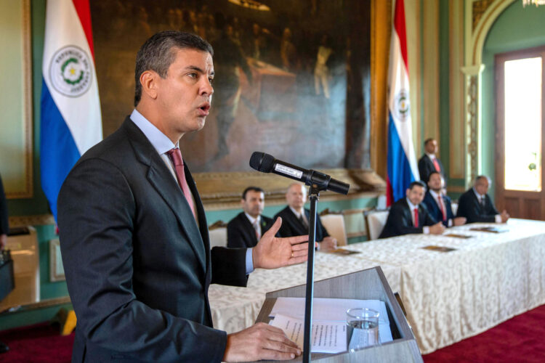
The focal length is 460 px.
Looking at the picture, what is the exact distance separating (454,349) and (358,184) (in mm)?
3517

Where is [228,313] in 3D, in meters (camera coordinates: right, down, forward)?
(-0.21, 0.64, 2.20)

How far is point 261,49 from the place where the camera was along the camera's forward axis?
5.64 m

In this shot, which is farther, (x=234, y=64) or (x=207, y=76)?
(x=234, y=64)

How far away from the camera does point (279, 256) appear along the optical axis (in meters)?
1.30

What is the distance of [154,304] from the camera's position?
3.41ft

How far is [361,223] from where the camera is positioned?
6785 mm

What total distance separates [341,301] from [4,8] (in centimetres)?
400

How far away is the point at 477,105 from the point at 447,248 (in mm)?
4491

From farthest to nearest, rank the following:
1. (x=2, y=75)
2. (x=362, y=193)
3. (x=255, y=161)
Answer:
1. (x=362, y=193)
2. (x=2, y=75)
3. (x=255, y=161)

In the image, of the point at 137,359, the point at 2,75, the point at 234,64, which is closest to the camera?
the point at 137,359

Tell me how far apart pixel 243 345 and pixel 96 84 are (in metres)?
3.56

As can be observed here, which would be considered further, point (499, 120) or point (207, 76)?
point (499, 120)

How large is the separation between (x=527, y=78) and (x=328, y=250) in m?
5.26

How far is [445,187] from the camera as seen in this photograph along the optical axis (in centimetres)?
694

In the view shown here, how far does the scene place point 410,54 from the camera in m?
7.38

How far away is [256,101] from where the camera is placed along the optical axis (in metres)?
5.63

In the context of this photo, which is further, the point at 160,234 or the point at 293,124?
the point at 293,124

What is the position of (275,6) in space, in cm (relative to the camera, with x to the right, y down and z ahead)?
(3, -219, 573)

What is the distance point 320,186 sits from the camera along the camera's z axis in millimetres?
1091

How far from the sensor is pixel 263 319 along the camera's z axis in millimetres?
1276

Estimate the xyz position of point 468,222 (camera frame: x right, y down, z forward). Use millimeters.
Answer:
(2413, 506, 5641)

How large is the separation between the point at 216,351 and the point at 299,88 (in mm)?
5365
